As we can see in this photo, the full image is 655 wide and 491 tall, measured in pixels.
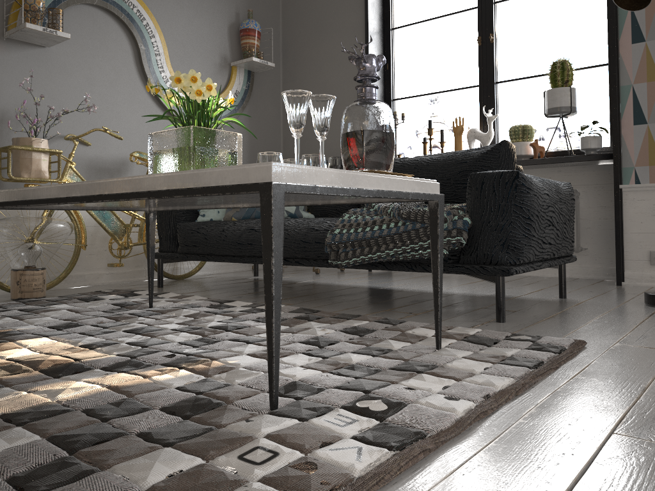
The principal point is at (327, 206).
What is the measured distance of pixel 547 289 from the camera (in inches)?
125

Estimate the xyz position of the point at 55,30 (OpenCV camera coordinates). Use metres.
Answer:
(-1.56, -1.01, 3.25)

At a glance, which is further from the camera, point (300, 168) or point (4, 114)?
point (4, 114)

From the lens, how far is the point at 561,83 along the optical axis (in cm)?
359

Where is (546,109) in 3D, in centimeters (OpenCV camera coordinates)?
(141, -63, 364)

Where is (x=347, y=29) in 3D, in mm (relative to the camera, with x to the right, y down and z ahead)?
(167, -1466, 4683)

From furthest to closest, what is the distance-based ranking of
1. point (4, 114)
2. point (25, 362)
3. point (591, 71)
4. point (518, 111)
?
point (518, 111)
point (591, 71)
point (4, 114)
point (25, 362)

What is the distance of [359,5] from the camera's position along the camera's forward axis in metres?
4.61

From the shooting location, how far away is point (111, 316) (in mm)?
2246

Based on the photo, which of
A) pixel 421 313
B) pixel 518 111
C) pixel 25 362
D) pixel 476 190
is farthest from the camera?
pixel 518 111

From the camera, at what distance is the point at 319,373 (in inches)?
54.6

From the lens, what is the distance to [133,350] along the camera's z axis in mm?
1649

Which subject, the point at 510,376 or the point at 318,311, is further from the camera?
the point at 318,311

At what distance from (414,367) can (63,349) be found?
1051mm

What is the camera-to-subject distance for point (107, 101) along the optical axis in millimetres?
3783

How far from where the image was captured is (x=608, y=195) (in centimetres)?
370

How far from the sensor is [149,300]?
2528mm

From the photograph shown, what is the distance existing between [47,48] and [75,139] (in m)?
0.62

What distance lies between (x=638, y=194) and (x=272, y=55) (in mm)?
3161

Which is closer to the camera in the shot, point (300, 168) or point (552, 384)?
point (300, 168)

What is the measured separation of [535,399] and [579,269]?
2847mm

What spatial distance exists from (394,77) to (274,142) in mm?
1198

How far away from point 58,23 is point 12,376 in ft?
8.38
